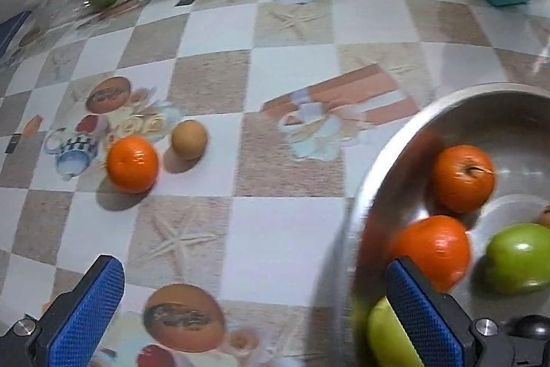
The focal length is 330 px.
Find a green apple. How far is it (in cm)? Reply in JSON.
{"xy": [390, 344], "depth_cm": 11.0}
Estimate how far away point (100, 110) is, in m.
0.26
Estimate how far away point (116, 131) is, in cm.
24.4
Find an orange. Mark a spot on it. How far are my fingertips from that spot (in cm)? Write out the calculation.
Where the fingertips would meet: pixel (254, 256), depth ≈ 12.9 cm
Orange: pixel (131, 158), depth ≈ 19.1 cm
Forward = object depth - fingertip depth = 19.1 - 12.9 = 6.2 cm
Right of the fingertips ≈ -7.5 cm
Down from the fingertips ≈ -4.2 cm
Distance = √(forward² + right² + down²) = √(6.2² + (-7.5)² + (-4.2)²) = 10.6 cm
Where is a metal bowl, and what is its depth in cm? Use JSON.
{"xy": [508, 129], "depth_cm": 15.5}
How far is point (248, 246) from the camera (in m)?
0.18
